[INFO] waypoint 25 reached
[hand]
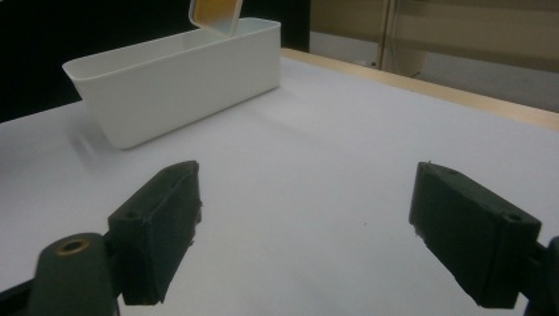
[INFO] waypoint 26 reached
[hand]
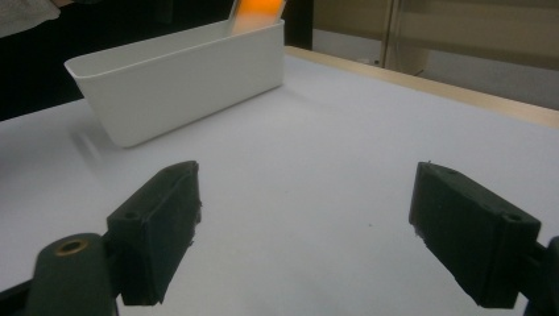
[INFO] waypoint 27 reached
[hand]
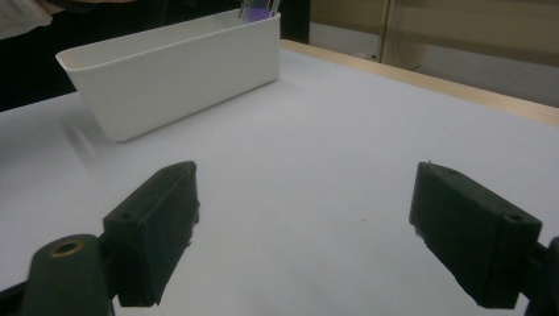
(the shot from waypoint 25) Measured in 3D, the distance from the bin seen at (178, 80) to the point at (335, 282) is 27.6 centimetres.
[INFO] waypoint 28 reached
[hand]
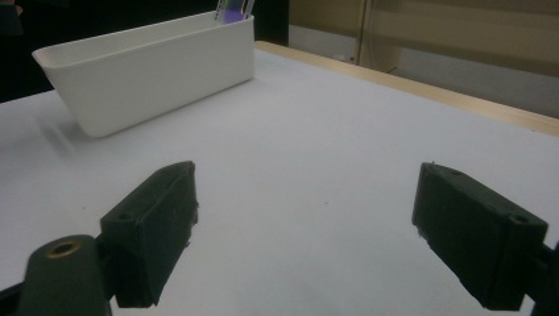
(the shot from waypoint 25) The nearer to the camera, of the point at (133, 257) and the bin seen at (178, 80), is the point at (133, 257).
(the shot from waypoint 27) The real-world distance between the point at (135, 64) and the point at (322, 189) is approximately 23.3 centimetres.
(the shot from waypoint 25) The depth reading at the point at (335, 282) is 19.4 centimetres.
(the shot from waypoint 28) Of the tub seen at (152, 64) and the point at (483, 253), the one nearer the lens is the point at (483, 253).
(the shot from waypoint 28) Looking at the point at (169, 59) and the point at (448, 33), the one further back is the point at (448, 33).
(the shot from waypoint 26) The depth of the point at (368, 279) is 19.1 centimetres.
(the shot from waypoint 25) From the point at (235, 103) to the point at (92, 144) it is 18.8 centimetres.
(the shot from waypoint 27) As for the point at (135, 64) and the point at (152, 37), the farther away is the point at (152, 37).
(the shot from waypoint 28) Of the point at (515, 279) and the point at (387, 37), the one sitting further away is the point at (387, 37).
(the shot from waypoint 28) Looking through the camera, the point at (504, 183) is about 25.7 centimetres away.
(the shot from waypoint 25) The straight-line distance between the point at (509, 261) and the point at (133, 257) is 8.7 centimetres.
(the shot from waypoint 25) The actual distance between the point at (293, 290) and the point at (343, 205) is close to 8.6 centimetres.
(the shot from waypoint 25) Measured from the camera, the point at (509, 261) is 6.7 centimetres away.
